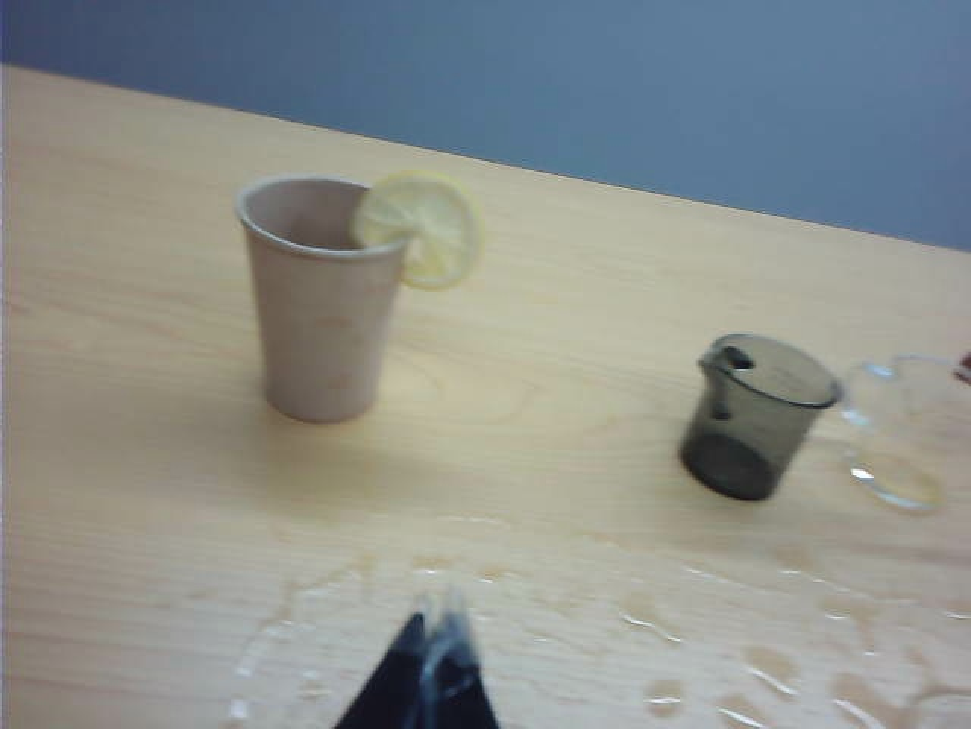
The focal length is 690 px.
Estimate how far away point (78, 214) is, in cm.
44.6
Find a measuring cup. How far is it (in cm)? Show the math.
Location: (736, 456)
Endpoints: (698, 479), (792, 348)
Size in pixels = √((792 - 698)² + (479 - 348)²) = 161 px
Real size ≈ 8.0 cm
Distance from the camera = focal length × real size / size in pixels = 690 × 8.0 / 161 = 34.3 cm
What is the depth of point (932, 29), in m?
0.629
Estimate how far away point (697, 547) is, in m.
0.302
